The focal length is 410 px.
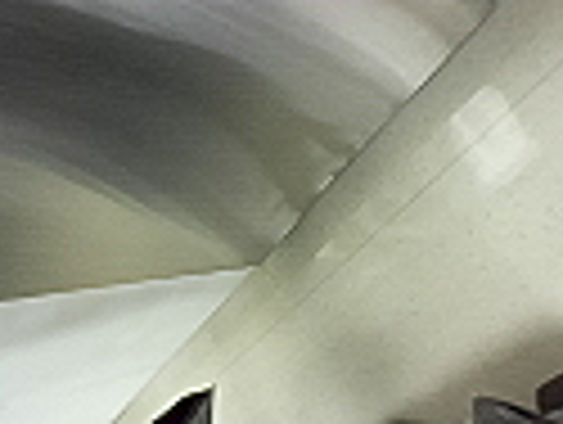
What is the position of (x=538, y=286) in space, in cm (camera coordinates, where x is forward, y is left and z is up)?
(62.1, -39.6, -11.5)

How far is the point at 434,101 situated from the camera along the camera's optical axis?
72.6 centimetres

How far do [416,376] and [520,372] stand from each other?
18.1 cm

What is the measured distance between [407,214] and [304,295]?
0.321m

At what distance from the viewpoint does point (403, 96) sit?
2.018 feet

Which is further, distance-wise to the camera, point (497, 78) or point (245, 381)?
point (245, 381)

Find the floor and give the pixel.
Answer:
(488, 137)

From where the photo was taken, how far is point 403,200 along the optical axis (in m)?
0.772

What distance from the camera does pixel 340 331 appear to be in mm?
872

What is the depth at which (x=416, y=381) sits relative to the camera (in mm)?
754

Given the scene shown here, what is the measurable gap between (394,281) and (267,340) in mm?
407

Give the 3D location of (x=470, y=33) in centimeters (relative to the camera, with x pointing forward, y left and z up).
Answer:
(65.3, -30.6, 28.9)

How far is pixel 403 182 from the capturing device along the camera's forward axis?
0.772 meters

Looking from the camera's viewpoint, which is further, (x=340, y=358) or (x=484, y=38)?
(x=340, y=358)

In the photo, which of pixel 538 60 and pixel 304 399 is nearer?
pixel 538 60

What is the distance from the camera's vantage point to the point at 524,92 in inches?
24.91

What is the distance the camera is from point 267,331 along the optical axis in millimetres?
1040

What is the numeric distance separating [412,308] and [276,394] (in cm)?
44.9
